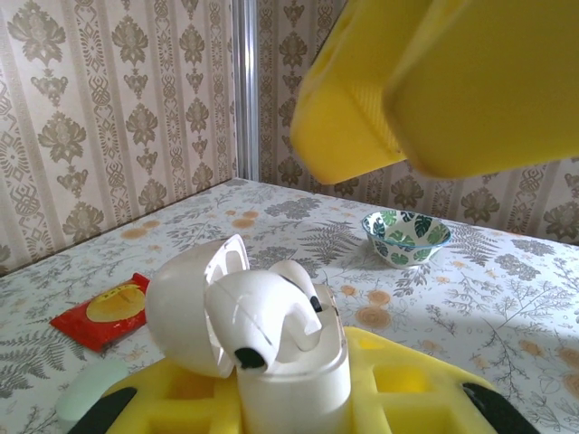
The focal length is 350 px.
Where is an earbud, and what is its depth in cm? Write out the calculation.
Pixel: (250, 305)
Opposite edges: (241, 272), (278, 351)
Size in pixels = √((278 - 241)² + (351 - 272)²) = 87 px
Actual size ≈ 1.3 cm
Distance from the camera = focal length · actual size / size in pixels = 350 · 1.3 / 87 = 5.2 cm
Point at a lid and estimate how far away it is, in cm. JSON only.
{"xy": [177, 320], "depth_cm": 5.6}
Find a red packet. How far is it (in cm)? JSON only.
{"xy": [95, 323], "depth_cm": 35.8}
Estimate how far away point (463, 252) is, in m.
0.550
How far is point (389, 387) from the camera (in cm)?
6.6
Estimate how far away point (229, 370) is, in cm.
6.2
